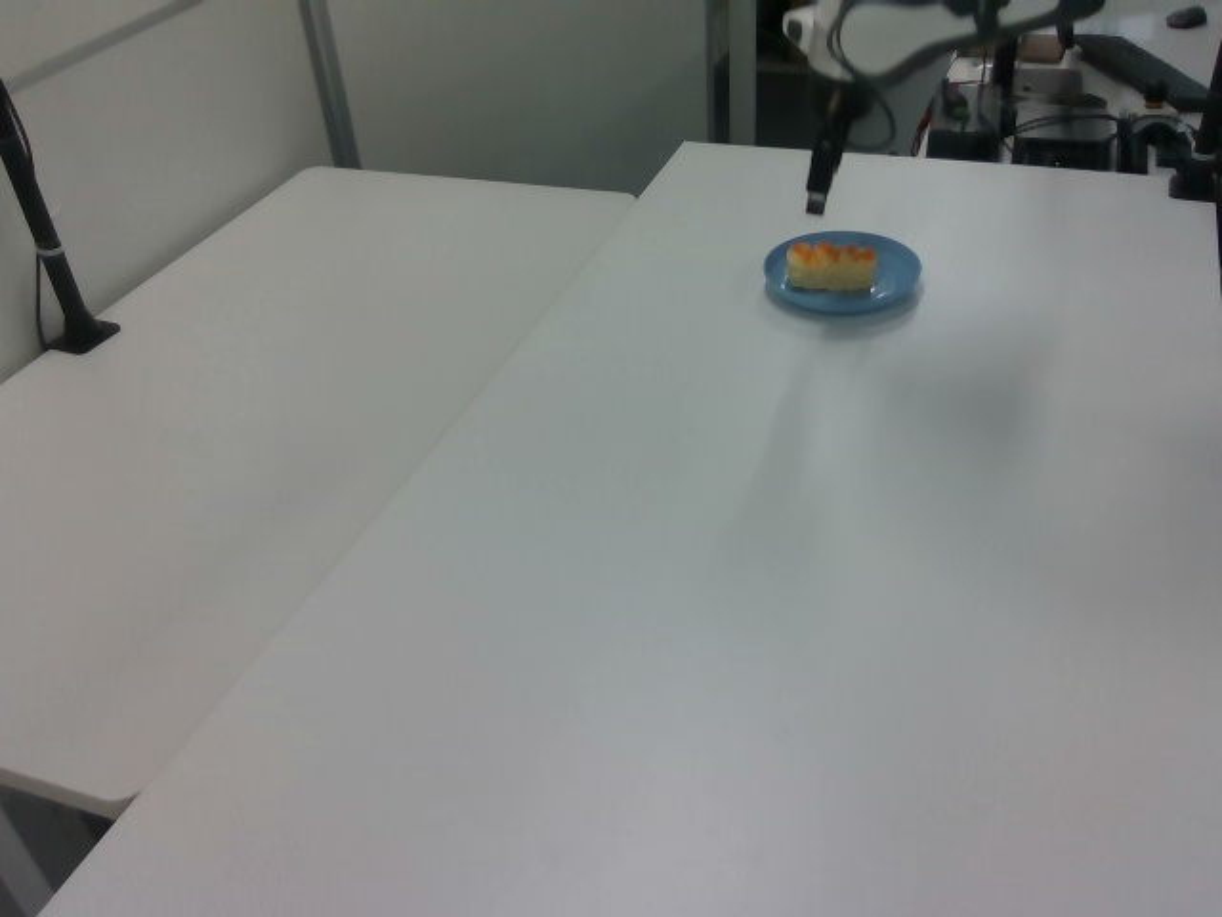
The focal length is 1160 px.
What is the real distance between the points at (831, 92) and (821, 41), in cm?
6.0
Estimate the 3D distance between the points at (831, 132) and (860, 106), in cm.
4.2
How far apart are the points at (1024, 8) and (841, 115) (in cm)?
29.9
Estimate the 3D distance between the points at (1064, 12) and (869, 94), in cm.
30.8
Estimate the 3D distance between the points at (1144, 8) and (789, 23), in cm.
40.7
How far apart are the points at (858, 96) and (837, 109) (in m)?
0.026
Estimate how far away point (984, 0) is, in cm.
102.0
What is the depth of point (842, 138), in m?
1.323
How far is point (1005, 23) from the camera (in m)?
1.022
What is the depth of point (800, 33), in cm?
127.2
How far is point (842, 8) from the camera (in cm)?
111.1
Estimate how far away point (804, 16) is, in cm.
127.6
